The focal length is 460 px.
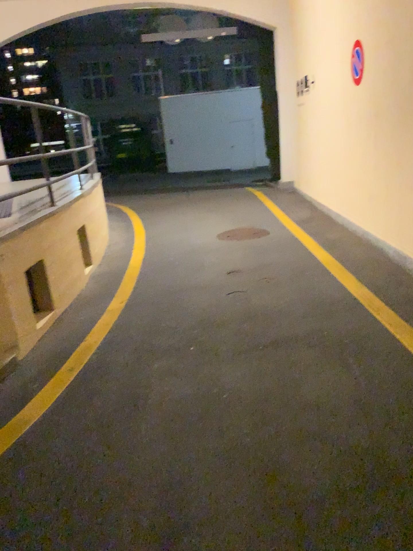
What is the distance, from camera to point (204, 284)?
4488 mm

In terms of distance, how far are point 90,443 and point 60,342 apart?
1364 mm

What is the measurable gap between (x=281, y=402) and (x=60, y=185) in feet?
10.0

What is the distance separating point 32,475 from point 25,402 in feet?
2.26

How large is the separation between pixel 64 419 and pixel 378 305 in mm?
2474

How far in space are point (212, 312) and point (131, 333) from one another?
27.9 inches

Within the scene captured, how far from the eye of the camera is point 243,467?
2.03 meters

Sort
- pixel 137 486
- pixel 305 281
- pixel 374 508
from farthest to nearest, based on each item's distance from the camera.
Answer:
1. pixel 305 281
2. pixel 137 486
3. pixel 374 508

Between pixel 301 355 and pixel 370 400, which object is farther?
pixel 301 355

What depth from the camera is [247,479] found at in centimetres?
195

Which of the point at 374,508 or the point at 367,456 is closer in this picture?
the point at 374,508

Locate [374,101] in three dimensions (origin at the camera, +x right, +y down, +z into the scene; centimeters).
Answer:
(180, -179, 487)

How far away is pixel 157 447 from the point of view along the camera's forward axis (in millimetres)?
2221

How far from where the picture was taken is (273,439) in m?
2.18

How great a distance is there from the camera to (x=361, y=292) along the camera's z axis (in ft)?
12.8

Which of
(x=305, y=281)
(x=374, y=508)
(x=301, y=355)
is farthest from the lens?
(x=305, y=281)

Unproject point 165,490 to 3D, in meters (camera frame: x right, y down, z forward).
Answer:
(-0.17, 0.94, 1.95)

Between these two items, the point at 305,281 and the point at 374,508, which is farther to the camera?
the point at 305,281

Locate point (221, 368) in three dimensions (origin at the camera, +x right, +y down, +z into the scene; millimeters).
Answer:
(101, 625, 2896)

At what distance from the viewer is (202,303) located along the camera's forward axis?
4.02 m

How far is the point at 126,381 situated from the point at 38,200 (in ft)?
6.85

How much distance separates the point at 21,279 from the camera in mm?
3291

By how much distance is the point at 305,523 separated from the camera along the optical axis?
5.65ft
